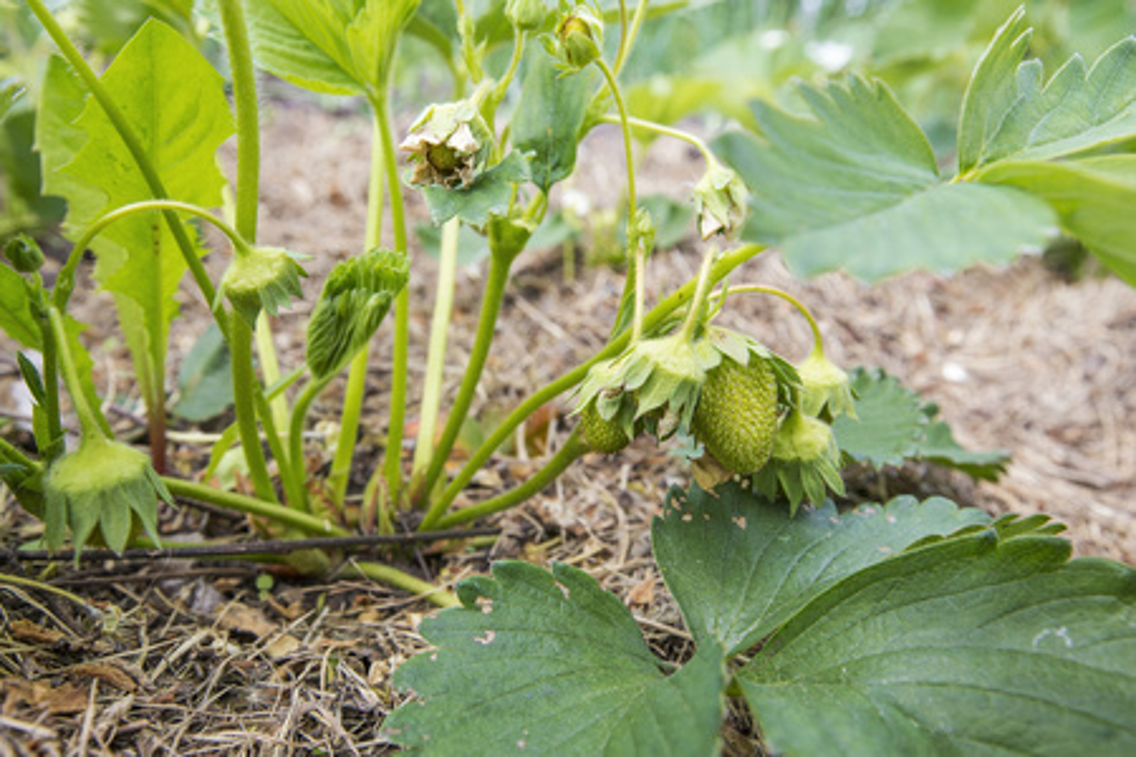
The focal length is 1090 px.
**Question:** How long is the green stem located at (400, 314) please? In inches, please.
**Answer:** about 3.6 inches

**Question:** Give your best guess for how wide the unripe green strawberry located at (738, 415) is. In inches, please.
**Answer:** about 0.8 inches

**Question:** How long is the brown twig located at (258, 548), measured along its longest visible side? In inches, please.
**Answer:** about 3.9 inches

